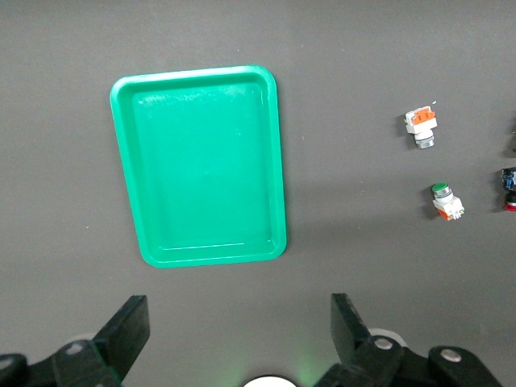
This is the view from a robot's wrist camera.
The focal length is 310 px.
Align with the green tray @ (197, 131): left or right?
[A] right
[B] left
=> [B]
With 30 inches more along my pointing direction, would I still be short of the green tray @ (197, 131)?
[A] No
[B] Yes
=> [A]
